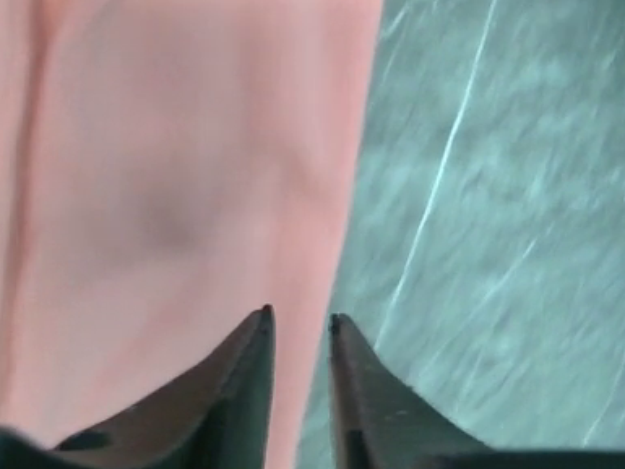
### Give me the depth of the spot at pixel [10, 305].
0.188 m or so.

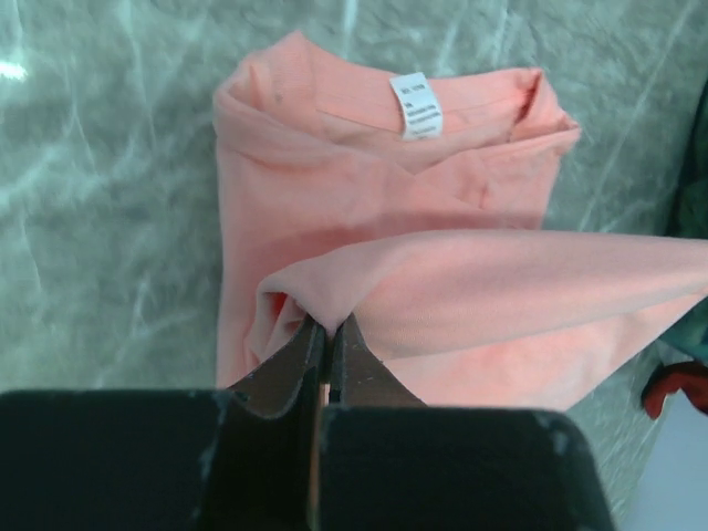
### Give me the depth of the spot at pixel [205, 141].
0.176 m or so.

